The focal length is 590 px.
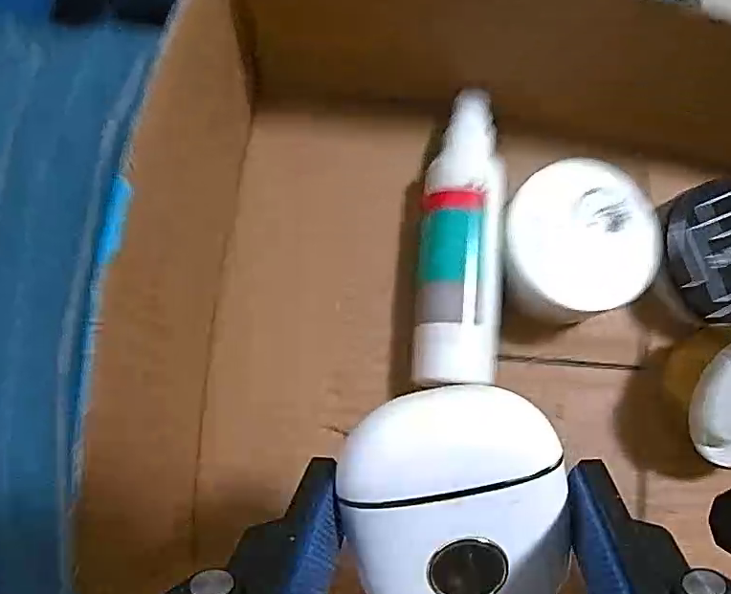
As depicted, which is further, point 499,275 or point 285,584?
point 499,275

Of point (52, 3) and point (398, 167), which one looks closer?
point (398, 167)

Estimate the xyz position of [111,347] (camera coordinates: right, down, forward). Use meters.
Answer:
(-0.071, 0.013, 0.152)

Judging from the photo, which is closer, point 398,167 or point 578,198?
point 578,198

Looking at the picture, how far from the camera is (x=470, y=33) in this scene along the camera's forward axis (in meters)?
0.219

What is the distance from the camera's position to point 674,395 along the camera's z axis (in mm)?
242

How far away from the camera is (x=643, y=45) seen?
205 mm

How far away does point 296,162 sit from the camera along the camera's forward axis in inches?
10.66

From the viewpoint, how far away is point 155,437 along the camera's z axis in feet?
0.613

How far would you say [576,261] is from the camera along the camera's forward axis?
0.229 metres

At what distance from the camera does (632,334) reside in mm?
260

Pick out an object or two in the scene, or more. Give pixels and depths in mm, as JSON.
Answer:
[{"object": "open cardboard box", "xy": [161, 279], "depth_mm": 187}, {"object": "white rounded case", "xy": [454, 510], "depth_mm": 98}]

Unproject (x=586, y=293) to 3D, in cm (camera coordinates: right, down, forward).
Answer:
(8.9, -0.2, 22.6)

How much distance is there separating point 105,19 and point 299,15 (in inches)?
19.17

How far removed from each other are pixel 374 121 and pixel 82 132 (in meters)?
0.150

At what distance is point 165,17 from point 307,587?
65.3cm

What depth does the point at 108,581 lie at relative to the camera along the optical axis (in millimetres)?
145

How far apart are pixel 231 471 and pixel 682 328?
8.81 inches
